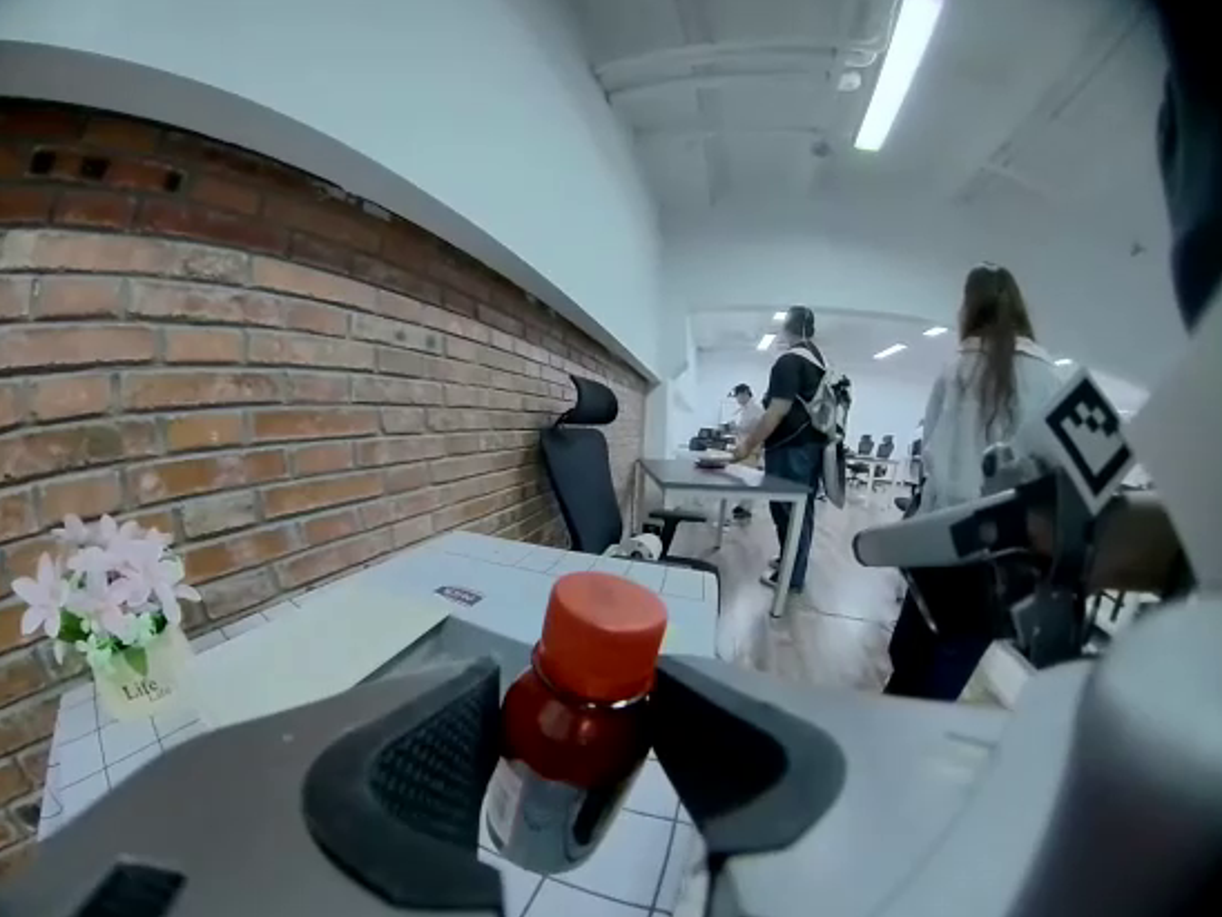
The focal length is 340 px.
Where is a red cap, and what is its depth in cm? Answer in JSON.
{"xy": [600, 636], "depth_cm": 8.1}
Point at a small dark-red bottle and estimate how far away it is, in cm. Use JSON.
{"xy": [576, 739], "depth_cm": 8.6}
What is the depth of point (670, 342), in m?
2.714
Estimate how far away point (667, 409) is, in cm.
280.8
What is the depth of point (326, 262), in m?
0.443
